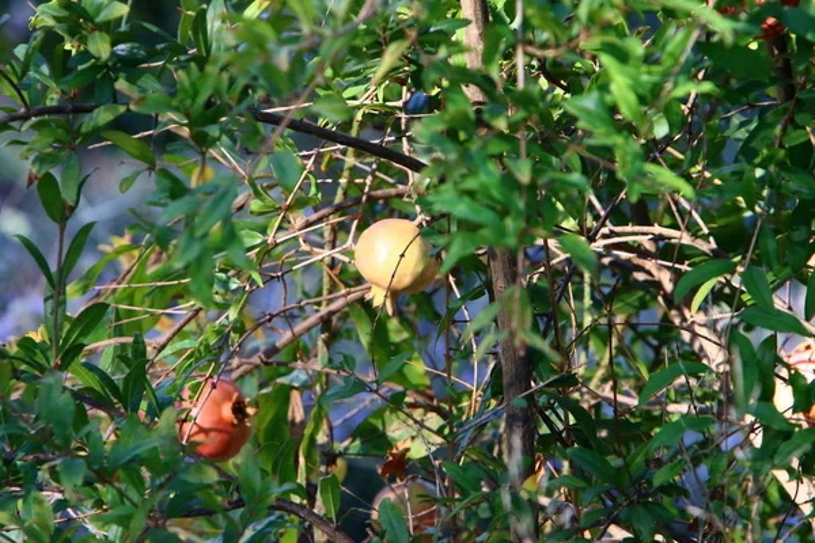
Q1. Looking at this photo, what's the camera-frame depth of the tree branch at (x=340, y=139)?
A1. 4.1 ft

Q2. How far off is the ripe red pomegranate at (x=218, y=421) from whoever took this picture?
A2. 5.5 ft

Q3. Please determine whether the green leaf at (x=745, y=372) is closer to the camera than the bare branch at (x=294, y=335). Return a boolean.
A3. true

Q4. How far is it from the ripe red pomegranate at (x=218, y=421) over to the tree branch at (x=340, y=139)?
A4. 1.7 ft

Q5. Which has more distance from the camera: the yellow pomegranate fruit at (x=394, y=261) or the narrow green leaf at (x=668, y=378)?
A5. the yellow pomegranate fruit

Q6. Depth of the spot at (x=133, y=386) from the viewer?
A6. 4.4 ft

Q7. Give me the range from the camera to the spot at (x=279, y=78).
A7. 3.5 ft

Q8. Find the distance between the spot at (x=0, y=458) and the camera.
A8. 4.1 ft

